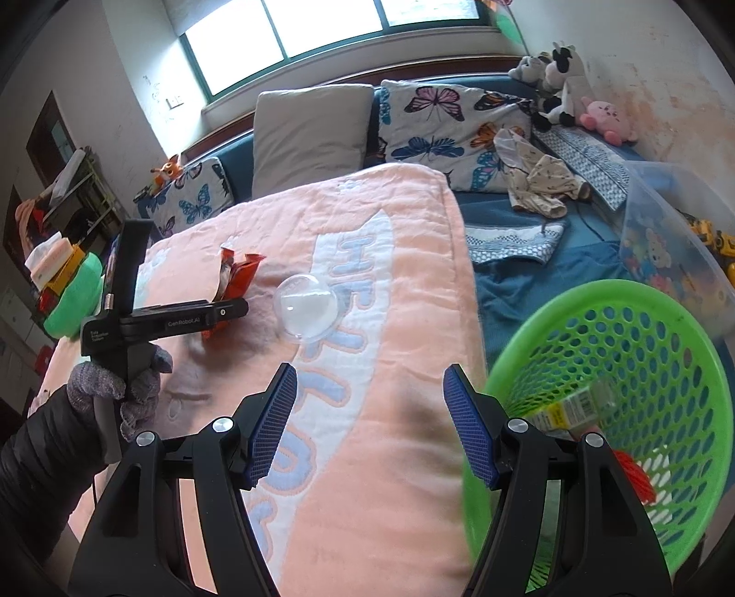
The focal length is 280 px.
[request] Length of the straight line joining the point at (x=415, y=471) and the point at (x=566, y=322), in meters? Return JSON.
[reply] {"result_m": 0.154}
[request] How far does the point at (x=219, y=264) lie from the point of view of this shot, in meters? Return JSON.
[reply] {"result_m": 0.379}
[request] Who's closer to the camera, the point at (x=576, y=401) or the point at (x=415, y=471)? Return JSON.
[reply] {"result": "point at (x=415, y=471)"}
[request] What's the camera depth reading for the point at (x=585, y=148), in meters? Return JSON.
[reply] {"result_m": 0.613}
[request] Estimate the distance between the camera and the point at (x=326, y=142). Measure in meters. Return JSON.
[reply] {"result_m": 0.944}
[request] The point at (x=566, y=322) and the point at (x=459, y=452): which is further from the camera? Return JSON.
[reply] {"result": "point at (x=566, y=322)"}
